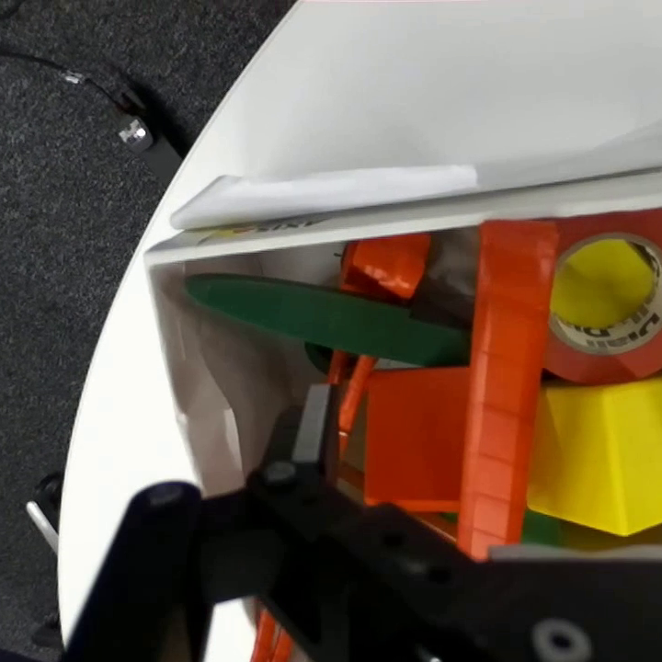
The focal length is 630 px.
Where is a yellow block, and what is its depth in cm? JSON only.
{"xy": [610, 484], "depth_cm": 21.0}
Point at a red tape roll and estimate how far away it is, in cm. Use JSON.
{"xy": [610, 355], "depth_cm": 21.6}
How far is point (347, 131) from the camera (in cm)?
26.5
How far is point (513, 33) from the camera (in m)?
0.245
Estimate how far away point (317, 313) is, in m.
0.208
